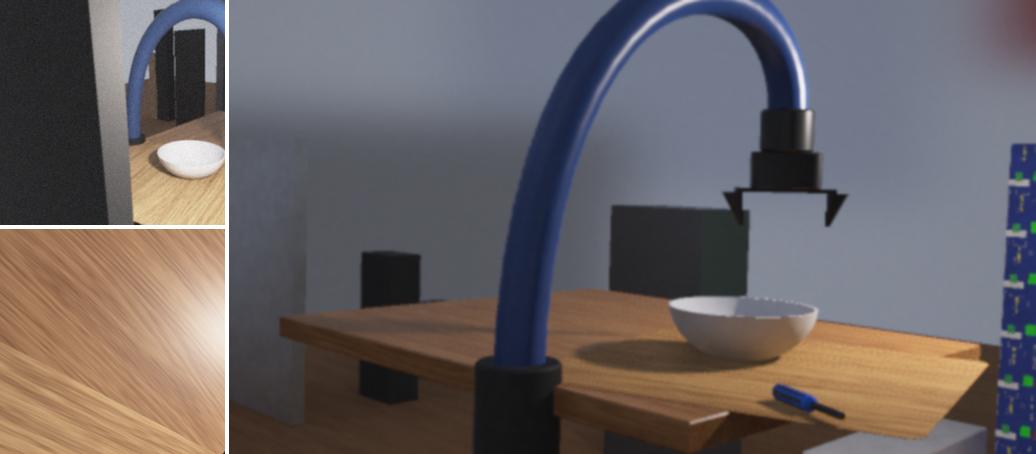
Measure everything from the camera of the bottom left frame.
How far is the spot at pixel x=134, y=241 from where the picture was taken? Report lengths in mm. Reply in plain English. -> The range from the camera to the spot at pixel x=134, y=241 is 252 mm.
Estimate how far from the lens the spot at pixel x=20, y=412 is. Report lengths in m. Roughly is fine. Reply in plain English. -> Seen from the camera, the spot at pixel x=20, y=412 lies at a depth of 0.25 m.
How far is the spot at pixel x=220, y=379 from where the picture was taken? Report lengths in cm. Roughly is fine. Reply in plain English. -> The depth of the spot at pixel x=220, y=379 is 29 cm.
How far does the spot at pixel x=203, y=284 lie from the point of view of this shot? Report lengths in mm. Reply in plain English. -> The camera is separated from the spot at pixel x=203, y=284 by 273 mm.
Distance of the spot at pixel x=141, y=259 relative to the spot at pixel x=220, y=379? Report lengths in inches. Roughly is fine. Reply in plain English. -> Going straight from the spot at pixel x=220, y=379 to the spot at pixel x=141, y=259 covers 5 in.
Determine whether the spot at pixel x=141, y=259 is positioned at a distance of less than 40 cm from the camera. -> Yes
